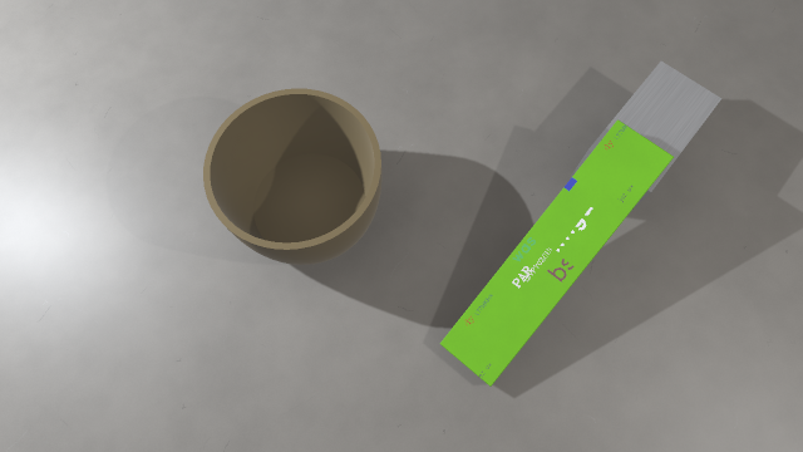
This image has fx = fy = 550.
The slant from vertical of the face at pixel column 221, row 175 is 3 degrees.
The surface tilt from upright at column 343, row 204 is 90 degrees.
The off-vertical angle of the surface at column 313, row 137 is 14 degrees.
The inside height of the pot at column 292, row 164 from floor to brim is 65 mm.
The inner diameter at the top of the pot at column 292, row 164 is 101 mm.
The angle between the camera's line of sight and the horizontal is 70 degrees.
